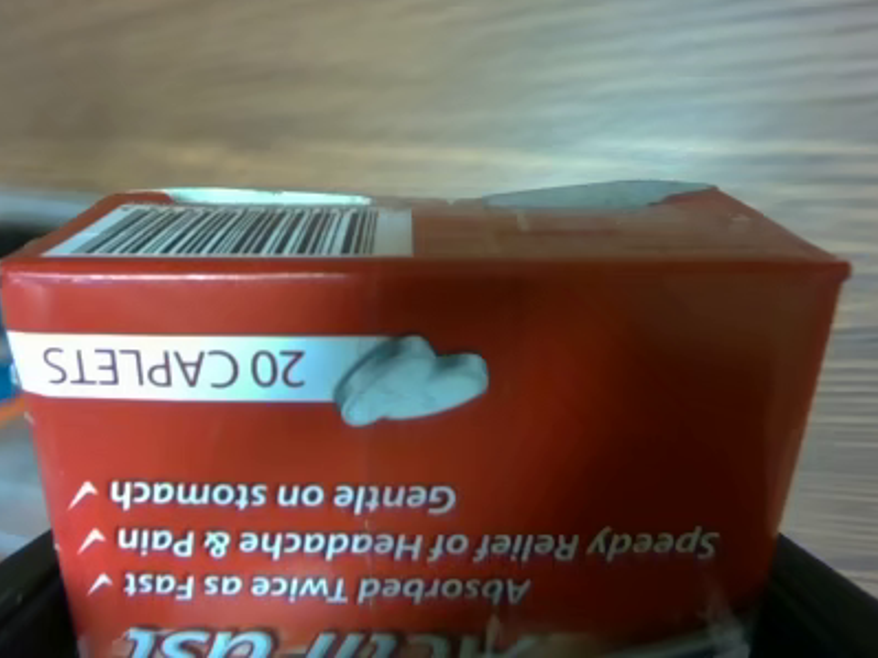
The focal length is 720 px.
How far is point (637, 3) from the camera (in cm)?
30.1
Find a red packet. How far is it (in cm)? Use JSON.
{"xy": [419, 419], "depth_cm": 5.8}
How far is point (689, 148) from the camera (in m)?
0.29
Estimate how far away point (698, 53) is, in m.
0.29
